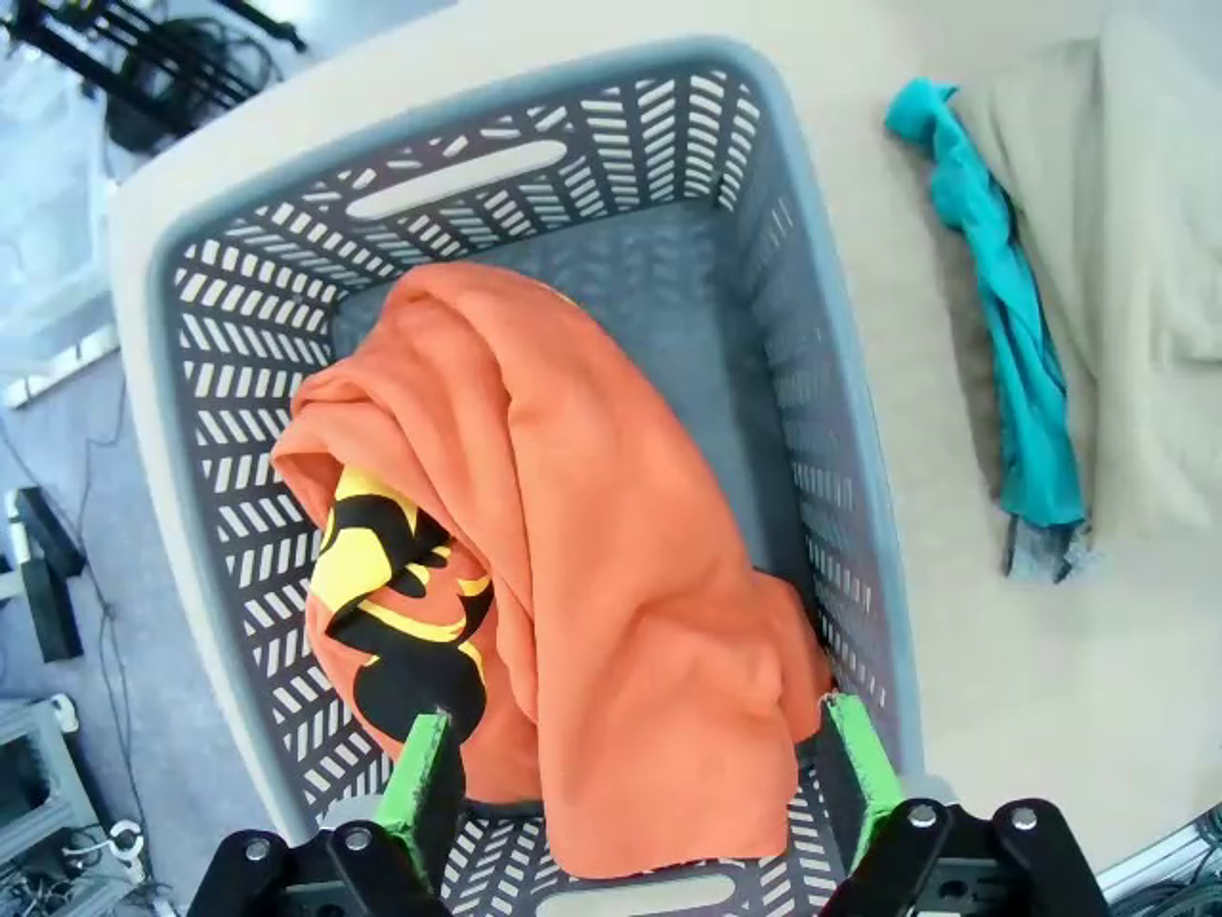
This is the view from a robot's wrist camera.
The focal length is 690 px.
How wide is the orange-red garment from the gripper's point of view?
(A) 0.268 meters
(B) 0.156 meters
B
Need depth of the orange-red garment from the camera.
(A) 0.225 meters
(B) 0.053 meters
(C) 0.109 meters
A
